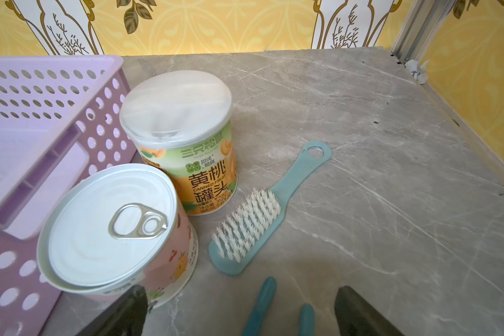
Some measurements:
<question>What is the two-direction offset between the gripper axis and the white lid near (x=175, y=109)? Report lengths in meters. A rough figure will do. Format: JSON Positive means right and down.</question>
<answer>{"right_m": -0.04, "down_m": -0.07}</answer>
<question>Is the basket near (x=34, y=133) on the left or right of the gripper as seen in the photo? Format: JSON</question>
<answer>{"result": "left"}</answer>
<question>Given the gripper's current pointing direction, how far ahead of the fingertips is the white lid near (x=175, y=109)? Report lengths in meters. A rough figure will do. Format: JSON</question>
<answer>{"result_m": 0.08}</answer>
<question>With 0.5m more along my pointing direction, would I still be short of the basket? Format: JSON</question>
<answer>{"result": false}</answer>
